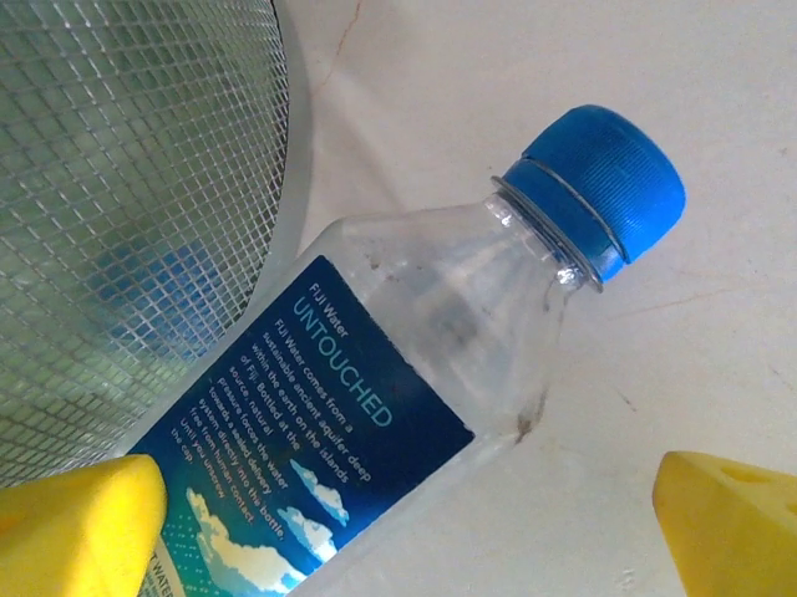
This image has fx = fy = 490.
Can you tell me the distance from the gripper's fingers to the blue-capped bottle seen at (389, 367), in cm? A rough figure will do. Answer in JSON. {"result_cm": 3}
